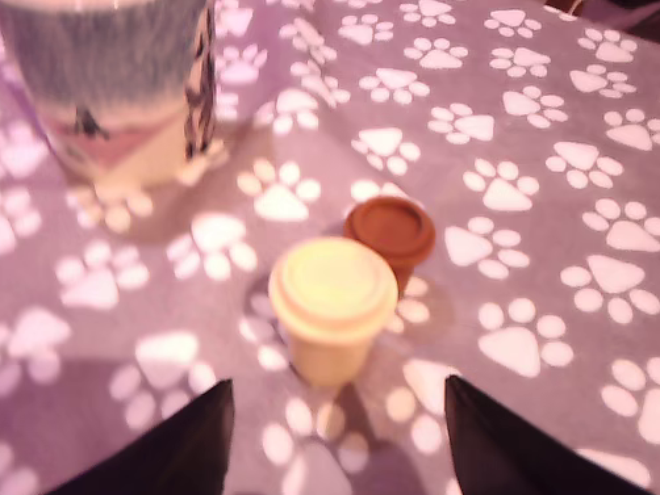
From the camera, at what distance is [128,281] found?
212mm

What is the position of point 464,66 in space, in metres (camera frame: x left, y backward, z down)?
(-0.072, -0.323, -0.097)

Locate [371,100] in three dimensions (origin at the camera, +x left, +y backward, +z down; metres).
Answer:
(-0.020, -0.298, -0.073)

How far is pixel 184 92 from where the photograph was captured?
0.747 feet

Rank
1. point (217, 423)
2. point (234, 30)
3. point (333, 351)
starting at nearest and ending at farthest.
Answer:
point (217, 423) < point (333, 351) < point (234, 30)

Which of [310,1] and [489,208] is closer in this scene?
[489,208]

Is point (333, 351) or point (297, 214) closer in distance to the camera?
point (333, 351)

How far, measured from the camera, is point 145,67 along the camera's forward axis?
0.209 metres

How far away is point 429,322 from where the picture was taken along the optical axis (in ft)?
0.684

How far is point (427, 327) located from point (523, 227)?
67 mm

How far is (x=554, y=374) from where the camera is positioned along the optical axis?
0.645 ft

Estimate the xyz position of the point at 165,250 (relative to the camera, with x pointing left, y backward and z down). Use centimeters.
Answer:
(6.2, -22.1, 0.1)

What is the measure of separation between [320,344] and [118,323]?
80mm

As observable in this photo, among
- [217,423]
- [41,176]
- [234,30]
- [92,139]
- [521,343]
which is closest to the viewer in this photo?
[217,423]

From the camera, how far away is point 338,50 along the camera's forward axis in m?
0.328

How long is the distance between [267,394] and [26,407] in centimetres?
7.3

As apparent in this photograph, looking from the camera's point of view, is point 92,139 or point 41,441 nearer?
point 41,441

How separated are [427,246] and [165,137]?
0.374 ft

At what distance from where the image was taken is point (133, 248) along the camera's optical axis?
223mm

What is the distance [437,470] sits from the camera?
17.2 centimetres

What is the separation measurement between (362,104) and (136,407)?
183 mm

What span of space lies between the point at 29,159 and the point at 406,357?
180mm

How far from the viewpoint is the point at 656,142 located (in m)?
0.285
